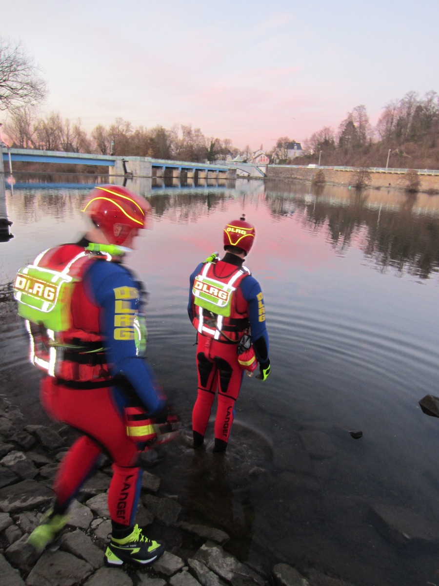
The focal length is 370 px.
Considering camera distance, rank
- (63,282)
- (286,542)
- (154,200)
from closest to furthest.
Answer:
(63,282), (286,542), (154,200)

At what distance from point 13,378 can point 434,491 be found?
18.0 ft

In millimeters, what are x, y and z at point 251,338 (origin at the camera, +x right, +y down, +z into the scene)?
(298, 421, 3496)

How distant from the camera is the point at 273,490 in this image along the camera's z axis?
3795 mm

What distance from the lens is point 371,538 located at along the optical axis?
3.35 meters

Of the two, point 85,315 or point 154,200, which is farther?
point 154,200

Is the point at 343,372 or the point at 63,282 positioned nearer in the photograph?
the point at 63,282

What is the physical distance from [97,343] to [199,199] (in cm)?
3809

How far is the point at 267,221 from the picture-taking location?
24500 millimetres

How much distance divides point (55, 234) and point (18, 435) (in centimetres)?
1361

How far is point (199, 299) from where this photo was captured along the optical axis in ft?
12.2

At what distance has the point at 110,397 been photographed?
2170mm

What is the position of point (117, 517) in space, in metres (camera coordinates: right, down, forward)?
(-0.65, 1.43, 2.39)

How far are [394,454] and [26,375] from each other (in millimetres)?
5081

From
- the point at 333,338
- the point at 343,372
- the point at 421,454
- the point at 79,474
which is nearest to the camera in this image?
the point at 79,474

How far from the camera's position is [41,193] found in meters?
34.6

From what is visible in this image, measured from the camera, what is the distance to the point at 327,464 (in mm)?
4254

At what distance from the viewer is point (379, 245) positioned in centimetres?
1873

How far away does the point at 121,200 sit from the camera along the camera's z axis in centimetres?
219

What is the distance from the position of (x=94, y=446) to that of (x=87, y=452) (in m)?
0.07

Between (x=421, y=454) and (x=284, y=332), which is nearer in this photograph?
(x=421, y=454)

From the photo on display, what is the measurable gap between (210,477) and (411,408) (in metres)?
3.39

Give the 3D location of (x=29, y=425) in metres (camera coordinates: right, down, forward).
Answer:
(-2.12, 1.47, 4.17)
